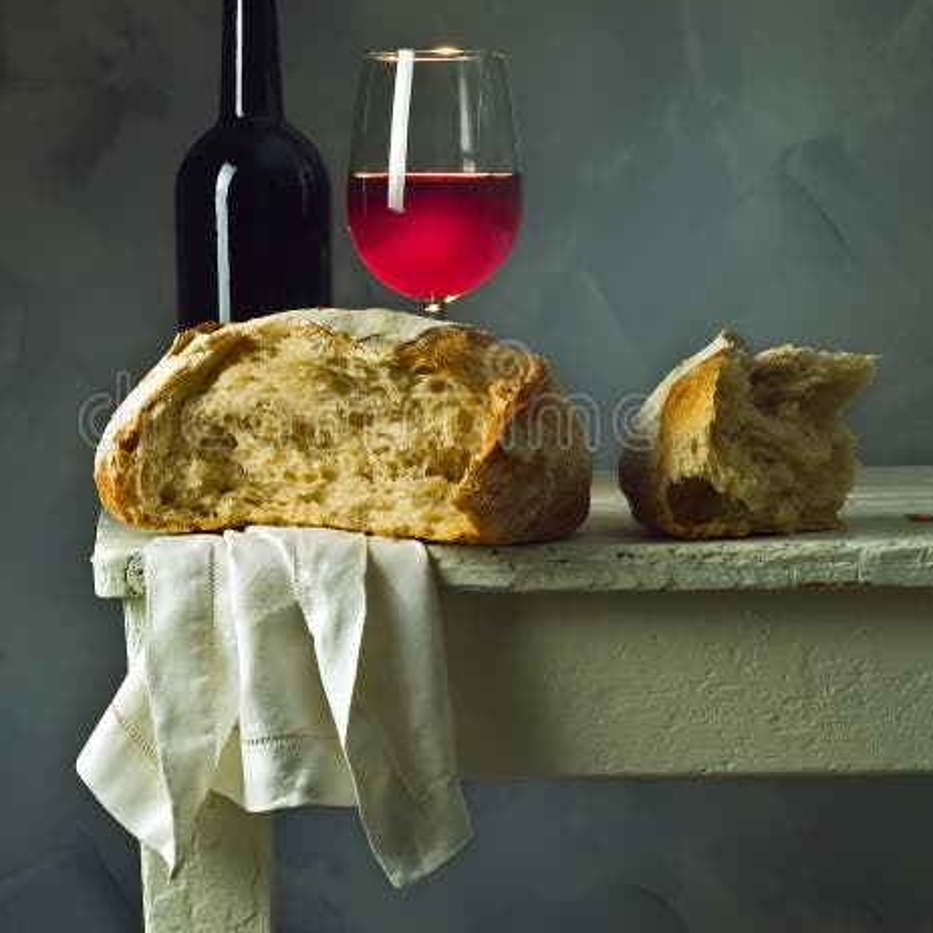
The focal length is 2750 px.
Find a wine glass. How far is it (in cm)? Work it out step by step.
Position in the image: (434, 170)
Edge pixels: (432, 315), (436, 49)
Span in the image = sqrt((436 - 432)**2 + (315 - 49)**2) = 266 px
Real span ~ 13.3 cm
Distance from the camera = focal length * real span / span in the image = 2750 * 13.3 / 266 = 137.5 cm
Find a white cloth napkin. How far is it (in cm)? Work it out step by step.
Position in the image: (285, 694)
Edge pixels: (127, 670), (450, 714)
Span in the image = sqrt((450 - 127)**2 + (714 - 670)**2) = 326 px
Real span ~ 14.0 cm
Distance from the camera = focal length * real span / span in the image = 2750 * 14.0 / 326 = 118.1 cm
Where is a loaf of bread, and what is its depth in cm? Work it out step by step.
Position in the image: (349, 434)
Edge pixels: (107, 430), (583, 438)
Span in the image = sqrt((583 - 107)**2 + (438 - 430)**2) = 476 px
Real span ~ 21.2 cm
Distance from the camera = focal length * real span / span in the image = 2750 * 21.2 / 476 = 122.5 cm
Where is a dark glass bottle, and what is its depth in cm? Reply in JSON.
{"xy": [248, 176], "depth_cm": 138.3}
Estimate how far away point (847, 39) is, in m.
1.663
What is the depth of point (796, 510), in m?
1.235
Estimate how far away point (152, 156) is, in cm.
165.3
